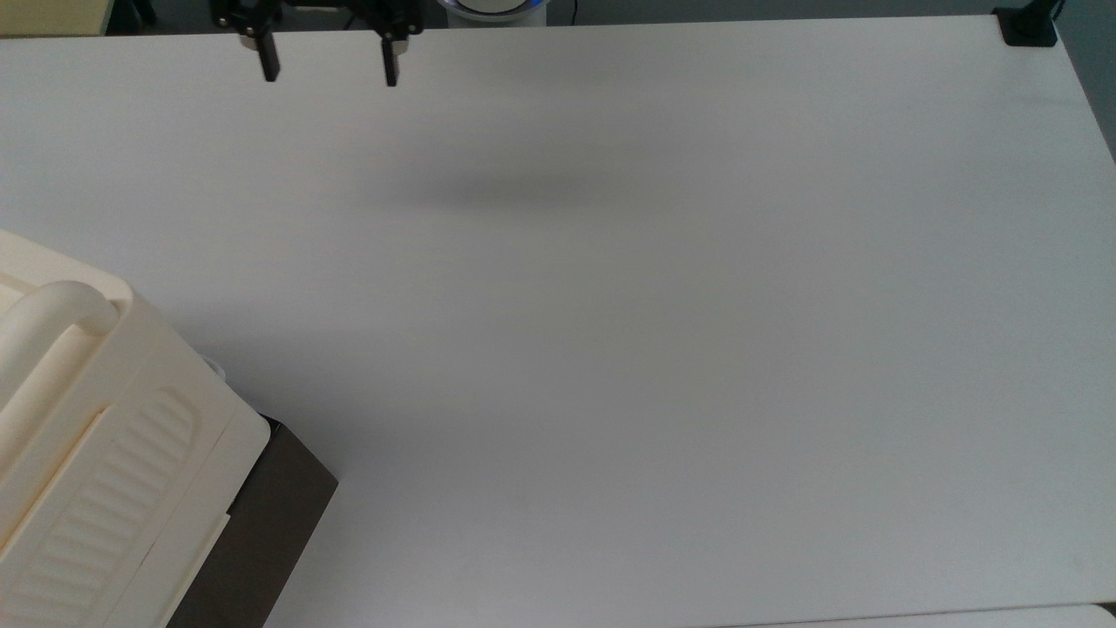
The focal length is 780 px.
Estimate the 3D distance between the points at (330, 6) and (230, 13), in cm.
7.4
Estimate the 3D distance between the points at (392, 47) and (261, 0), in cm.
9.4
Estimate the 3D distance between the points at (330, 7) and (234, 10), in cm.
7.2
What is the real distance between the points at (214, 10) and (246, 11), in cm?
2.2
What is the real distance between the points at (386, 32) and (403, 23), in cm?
1.5
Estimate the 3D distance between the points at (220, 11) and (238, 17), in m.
0.01
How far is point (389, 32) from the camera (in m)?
0.57
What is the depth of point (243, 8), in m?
0.57
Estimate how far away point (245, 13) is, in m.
0.57
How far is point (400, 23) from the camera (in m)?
0.57
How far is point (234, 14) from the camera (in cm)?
56.5
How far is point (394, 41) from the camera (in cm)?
57.8
